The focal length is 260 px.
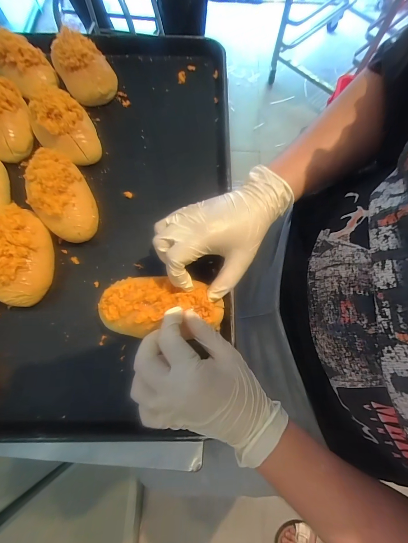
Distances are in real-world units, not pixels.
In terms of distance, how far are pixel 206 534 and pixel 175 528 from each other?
108 mm

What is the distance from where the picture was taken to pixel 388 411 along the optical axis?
0.726ft

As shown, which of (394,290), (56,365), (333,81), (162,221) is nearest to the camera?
(394,290)

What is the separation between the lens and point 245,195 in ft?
0.910

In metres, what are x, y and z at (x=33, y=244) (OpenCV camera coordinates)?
(-0.205, -0.033, 0.311)

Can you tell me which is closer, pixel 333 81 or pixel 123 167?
pixel 123 167

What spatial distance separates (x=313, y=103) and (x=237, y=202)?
149.5 centimetres

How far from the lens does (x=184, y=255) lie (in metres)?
0.250

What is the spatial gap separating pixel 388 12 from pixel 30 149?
4.400 feet

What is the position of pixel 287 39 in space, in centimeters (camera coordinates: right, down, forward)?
(40.4, -112.2, 125.6)

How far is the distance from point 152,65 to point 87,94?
0.157 meters

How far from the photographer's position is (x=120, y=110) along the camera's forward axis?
44.4 centimetres

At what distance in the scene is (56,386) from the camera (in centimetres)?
30.1

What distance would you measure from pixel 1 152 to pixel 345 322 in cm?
49.5

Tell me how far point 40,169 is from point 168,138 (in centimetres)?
19.7

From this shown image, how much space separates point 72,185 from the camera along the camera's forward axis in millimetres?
337

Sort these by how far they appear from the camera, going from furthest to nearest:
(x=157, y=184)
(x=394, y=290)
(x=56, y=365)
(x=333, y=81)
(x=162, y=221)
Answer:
(x=333, y=81), (x=157, y=184), (x=56, y=365), (x=162, y=221), (x=394, y=290)

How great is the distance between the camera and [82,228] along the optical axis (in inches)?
13.29

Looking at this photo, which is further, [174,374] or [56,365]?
[56,365]

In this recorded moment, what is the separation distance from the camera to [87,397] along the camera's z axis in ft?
0.981

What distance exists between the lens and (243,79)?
149.9cm

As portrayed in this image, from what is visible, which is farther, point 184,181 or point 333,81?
point 333,81

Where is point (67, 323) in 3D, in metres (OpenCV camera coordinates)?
(-0.171, 0.066, 0.326)
